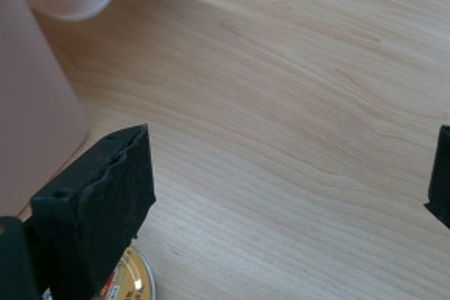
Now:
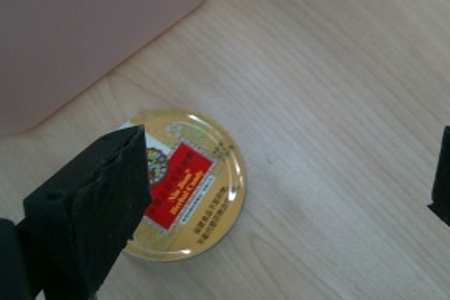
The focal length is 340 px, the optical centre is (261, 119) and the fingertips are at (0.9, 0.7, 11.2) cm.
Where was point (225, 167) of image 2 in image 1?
[127, 273]
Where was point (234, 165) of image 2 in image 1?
[135, 268]
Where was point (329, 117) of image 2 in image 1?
[219, 195]
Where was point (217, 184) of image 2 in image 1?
[123, 290]
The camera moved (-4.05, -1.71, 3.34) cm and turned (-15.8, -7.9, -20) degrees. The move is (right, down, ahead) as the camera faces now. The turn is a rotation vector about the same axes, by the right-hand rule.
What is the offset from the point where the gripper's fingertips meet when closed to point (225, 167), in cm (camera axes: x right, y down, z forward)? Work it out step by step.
Match in image 1: (127, 273)
Lens distortion: small
With the camera's turn undone = (127, 273) rotated by (15.8, 7.9, 20) degrees = (160, 127)
Disparity in x = 160 - 225 = -65 px
Pixels from centre = 160 - 261 = -101 px
Depth = (focal length * move right - pixels from centre * move ahead) / disparity = (340 * (-4.05) - (-101) * 3.34) / (-65) = (-1377 - (-337.34)) / (-65) = -1039.66 / (-65) = 16.0 cm
Right of the camera = (x - centre x) * depth / focal length = (225 - 261) * 16.0 / 340 = -1.7 cm
Down from the camera = (y - centre y) * depth / focal length = (167 - 119) * 16.0 / 340 = 2.3 cm
Offset = (right, down, depth) - fingertips = (-1.7, 2.3, 16.0) - (0.9, 0.7, 11.2) = (-2.6, 1.6, 4.8) cm
Between the fingers? no
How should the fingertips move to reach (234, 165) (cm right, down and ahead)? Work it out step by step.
Match in image 1: (135, 268)
Lens distortion: small
With the camera's turn undone = (135, 268) rotated by (15.8, 7.9, 20) degrees = (168, 126)
Disparity in x = 168 - 234 = -66 px
Pixels from centre = 168 - 261 = -93 px
Depth = (focal length * move right - pixels from centre * move ahead) / disparity = (340 * (-4.05) - (-93) * 3.34) / (-66) = (-1377 - (-310.62)) / (-66) = -1066.38 / (-66) = 16.2 cm
Right of the camera = (x - centre x) * depth / focal length = (234 - 261) * 16.2 / 340 = -1.3 cm
Down from the camera = (y - centre y) * depth / focal length = (165 - 119) * 16.2 / 340 = 2.2 cm
Offset = (right, down, depth) - fingertips = (-1.3, 2.2, 16.2) - (0.9, 0.7, 11.2) = (-2.2, 1.5, 5.0) cm
Between the fingers? no
